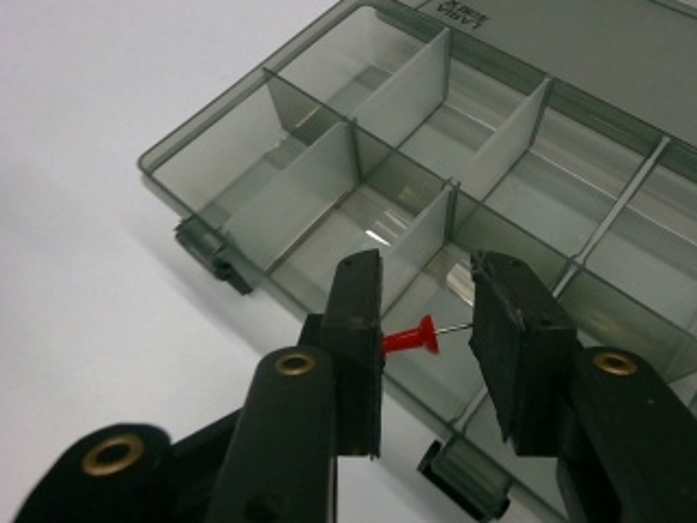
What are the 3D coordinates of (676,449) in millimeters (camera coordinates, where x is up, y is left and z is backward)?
(-21, -37, -50)

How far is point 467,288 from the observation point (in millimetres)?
184

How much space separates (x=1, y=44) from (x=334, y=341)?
32.6 centimetres

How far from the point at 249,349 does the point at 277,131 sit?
0.337ft

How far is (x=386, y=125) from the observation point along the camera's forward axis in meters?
0.200

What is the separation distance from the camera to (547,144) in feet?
0.676

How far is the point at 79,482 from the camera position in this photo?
0.052 metres

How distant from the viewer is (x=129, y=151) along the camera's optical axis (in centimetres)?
23.9

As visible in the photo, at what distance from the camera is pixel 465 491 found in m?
0.130

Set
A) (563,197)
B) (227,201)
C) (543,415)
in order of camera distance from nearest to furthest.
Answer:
1. (543,415)
2. (563,197)
3. (227,201)

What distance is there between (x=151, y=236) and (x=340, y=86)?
115mm

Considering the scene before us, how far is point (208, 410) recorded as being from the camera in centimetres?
17.7

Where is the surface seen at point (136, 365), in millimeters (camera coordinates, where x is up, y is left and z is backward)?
(-40, 81, -189)

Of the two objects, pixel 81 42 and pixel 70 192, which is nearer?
pixel 70 192

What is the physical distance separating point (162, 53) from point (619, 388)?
283 mm

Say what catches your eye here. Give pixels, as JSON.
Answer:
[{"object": "open grey organizer box", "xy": [626, 214]}]

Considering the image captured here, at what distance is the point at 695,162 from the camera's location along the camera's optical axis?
15.5 cm

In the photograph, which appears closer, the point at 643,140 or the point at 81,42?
the point at 643,140
